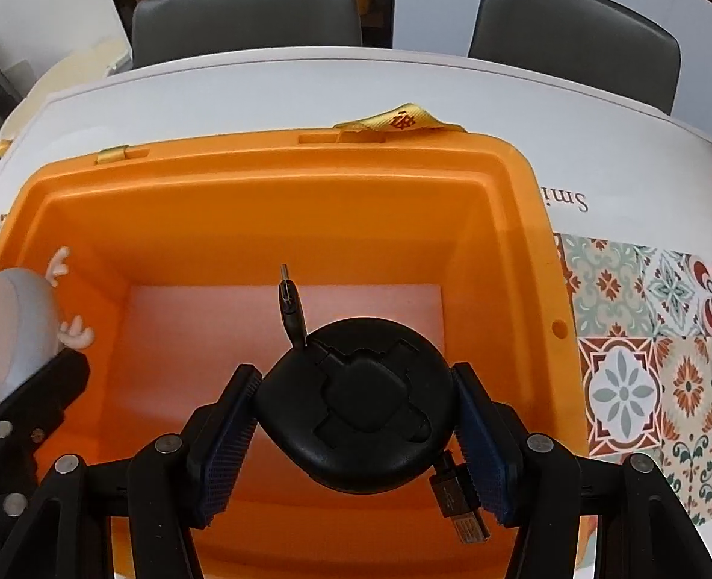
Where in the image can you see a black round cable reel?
[356,402]

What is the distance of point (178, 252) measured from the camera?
224 millimetres

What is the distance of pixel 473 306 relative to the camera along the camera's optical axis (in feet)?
0.620

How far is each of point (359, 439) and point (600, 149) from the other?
45.5 centimetres

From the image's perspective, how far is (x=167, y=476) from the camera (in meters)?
0.063

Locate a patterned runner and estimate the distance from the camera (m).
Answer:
(666, 361), 0.248 m

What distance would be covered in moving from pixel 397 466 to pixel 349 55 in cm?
49.7

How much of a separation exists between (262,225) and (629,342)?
1.019 ft

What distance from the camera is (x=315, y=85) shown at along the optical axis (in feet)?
1.317

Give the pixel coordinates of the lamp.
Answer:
(1, 336)

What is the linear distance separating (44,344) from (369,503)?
198 mm

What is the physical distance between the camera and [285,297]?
11.0 cm

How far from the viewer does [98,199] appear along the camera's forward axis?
17.2 centimetres

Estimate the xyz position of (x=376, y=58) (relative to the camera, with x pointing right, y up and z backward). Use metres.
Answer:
(0.028, 0.309, -0.429)

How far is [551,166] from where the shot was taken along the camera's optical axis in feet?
1.126

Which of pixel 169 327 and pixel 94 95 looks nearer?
pixel 169 327

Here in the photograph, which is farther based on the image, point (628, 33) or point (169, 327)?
point (628, 33)

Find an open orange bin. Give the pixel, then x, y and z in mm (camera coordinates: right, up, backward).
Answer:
(288, 156), at (-31, 61, -161)

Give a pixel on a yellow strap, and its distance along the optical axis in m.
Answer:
(401,120), 0.137 m

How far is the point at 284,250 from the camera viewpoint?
0.224 m

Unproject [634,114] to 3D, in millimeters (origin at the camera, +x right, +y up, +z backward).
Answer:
(431, 264, -404)

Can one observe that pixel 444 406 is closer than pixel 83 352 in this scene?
Yes
